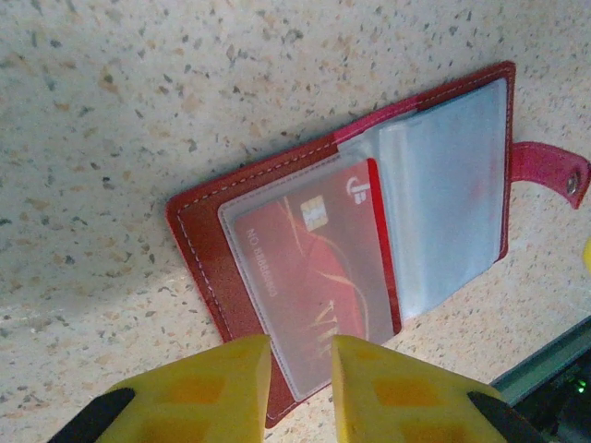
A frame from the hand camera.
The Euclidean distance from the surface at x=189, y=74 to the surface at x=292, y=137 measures 0.036 m.
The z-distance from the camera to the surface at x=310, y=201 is 0.117 m.
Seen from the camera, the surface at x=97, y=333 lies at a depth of 0.104 m.
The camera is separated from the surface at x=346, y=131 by 0.121 m.
